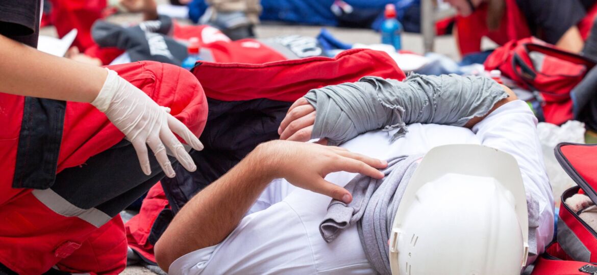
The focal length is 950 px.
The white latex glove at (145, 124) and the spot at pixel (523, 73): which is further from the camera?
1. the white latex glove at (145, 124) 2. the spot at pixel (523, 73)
2
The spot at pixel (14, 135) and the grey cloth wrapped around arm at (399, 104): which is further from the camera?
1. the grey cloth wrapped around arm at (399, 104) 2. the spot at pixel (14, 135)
1
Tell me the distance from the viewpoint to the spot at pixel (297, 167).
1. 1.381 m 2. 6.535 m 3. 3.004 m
1
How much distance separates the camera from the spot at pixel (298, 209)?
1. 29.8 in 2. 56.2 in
2
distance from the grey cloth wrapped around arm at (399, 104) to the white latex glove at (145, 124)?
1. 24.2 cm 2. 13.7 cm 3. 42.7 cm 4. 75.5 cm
3
